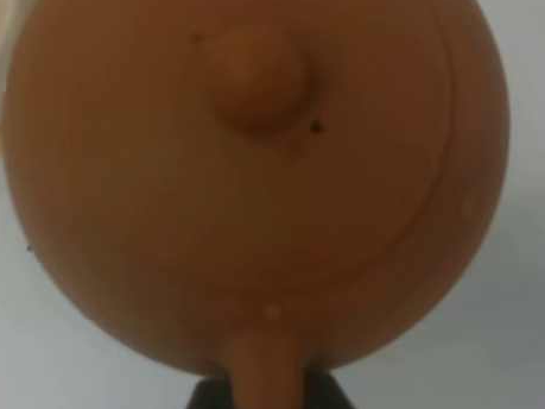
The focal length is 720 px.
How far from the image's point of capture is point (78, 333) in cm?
21.3

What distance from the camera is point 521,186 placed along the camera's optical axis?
0.742ft

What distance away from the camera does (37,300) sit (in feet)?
0.705

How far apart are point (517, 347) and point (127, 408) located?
4.56 inches

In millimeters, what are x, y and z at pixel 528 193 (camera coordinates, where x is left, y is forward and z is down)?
(-78, 226, -3)

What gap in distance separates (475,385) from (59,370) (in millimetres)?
122

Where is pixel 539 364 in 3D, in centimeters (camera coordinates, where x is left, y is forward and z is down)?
(-7.8, 21.7, 4.7)

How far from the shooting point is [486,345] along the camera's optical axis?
0.217 metres

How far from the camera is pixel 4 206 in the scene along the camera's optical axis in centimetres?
22.0

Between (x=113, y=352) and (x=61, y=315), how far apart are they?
19mm

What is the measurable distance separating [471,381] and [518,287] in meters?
0.031

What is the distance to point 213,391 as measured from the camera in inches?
4.21

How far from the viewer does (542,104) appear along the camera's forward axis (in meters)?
0.231

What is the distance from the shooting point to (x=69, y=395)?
0.687 ft

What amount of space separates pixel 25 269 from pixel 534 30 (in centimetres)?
17.5

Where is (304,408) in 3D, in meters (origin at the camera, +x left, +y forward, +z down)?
(-0.005, 0.102, 0.029)

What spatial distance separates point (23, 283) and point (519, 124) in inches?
6.28

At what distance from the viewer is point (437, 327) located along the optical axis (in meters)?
0.218
